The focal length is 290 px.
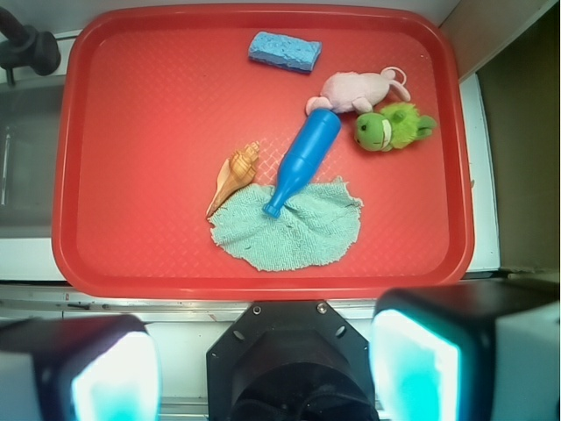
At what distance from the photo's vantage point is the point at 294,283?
0.27m

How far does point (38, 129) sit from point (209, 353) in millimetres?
300

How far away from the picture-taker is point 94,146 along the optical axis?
28.8cm

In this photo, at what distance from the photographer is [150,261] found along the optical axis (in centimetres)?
28.0

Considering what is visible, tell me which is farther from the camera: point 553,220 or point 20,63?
point 20,63

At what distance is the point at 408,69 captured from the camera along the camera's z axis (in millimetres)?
306

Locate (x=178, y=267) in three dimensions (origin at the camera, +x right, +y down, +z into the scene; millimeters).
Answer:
(-85, 51, 280)

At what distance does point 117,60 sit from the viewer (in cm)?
29.7

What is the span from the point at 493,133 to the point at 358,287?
23.0 cm

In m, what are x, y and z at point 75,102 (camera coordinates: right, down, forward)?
(-0.196, -0.116, 0.284)

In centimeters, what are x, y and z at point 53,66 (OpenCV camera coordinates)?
(-23.9, -16.7, 30.1)

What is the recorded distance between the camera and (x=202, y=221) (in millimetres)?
284

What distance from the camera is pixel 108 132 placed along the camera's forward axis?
0.29 m

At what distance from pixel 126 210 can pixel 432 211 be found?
1.016 ft

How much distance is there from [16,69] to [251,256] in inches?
13.89

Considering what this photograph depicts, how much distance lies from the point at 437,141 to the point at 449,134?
0.042ft

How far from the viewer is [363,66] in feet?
1.00

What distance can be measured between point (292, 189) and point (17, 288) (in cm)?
30.6

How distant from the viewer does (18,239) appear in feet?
0.95

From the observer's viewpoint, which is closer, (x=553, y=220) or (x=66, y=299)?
(x=553, y=220)
